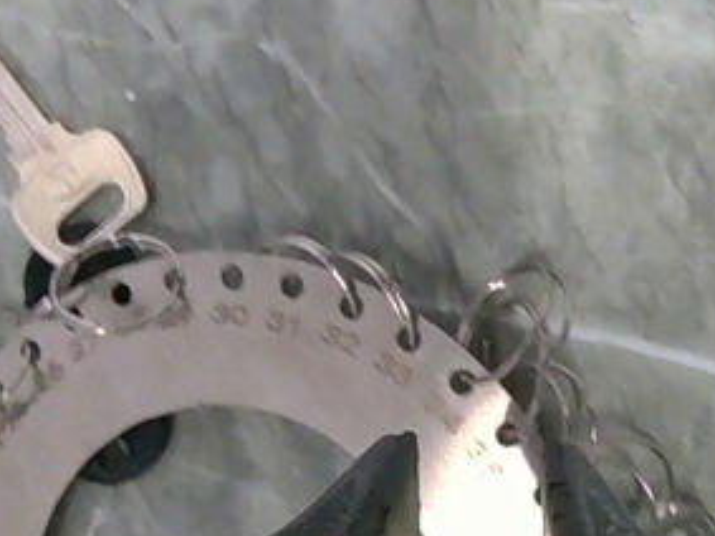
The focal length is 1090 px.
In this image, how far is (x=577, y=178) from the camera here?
0.181 m

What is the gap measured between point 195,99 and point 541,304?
0.074 metres

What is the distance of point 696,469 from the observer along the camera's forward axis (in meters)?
0.173

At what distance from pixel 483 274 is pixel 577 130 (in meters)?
0.029

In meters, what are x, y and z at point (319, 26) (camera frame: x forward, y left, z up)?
(0.198, 0.006, 0.042)

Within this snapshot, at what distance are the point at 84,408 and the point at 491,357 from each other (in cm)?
7.7

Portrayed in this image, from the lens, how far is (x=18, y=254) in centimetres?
22.1

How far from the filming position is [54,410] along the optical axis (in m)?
0.212

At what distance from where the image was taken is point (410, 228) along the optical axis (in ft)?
0.629

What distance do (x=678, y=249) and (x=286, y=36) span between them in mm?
79

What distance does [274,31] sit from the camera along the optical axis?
0.661 ft

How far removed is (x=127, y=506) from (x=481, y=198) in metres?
0.089

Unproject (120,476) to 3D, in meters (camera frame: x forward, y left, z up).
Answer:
(0.210, 0.043, -0.039)

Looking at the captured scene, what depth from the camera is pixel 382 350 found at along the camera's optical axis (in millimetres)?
186

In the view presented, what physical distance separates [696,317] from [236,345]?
79mm

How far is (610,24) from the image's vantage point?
179 mm

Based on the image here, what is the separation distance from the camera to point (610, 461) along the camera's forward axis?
0.179 metres

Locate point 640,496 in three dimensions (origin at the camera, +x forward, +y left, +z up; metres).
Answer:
(0.177, -0.048, -0.038)
